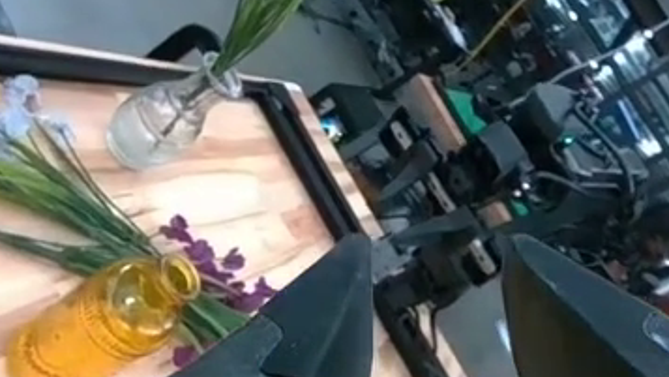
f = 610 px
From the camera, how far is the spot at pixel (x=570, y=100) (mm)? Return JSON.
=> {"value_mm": 592}
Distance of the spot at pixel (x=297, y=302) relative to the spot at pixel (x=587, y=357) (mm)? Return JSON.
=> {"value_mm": 36}
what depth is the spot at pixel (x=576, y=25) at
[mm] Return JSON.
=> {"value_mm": 4017}
